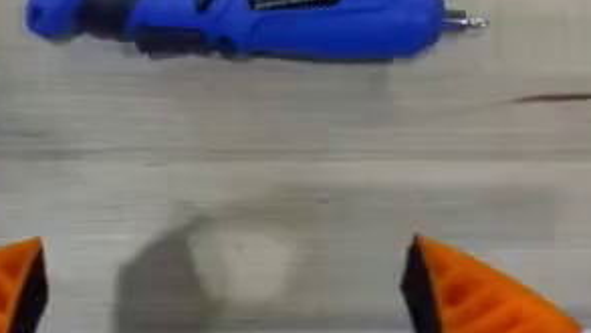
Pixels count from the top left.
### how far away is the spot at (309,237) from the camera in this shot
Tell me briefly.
Maybe 39.0 centimeters.

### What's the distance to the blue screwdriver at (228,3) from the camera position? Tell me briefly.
Around 35.6 centimeters.

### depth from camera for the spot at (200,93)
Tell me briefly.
Around 39.2 centimeters.

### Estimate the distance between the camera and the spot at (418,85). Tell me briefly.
Around 40.5 centimeters.

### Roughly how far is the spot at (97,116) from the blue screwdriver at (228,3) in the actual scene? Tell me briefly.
Around 9.3 centimeters, point to point.

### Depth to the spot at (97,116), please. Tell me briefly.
It's 38.5 centimeters away.

